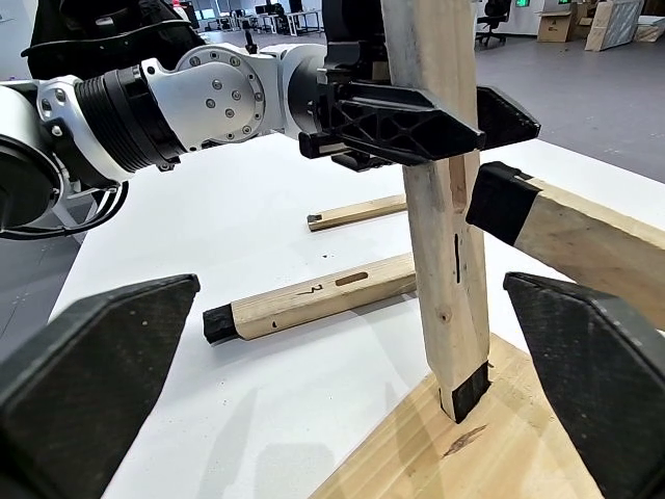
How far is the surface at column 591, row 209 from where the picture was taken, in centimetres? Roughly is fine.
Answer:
~10cm
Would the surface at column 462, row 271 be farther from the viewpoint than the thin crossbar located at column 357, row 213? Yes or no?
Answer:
no
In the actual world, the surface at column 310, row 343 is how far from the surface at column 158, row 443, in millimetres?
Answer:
~122mm
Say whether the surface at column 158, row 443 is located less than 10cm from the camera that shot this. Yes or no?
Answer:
no
